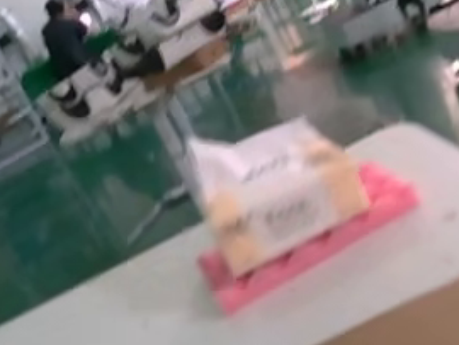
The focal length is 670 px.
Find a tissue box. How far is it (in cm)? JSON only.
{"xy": [272, 191], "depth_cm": 66.5}
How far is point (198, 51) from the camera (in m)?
2.067
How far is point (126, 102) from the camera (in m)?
2.145
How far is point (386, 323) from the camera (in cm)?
53.5
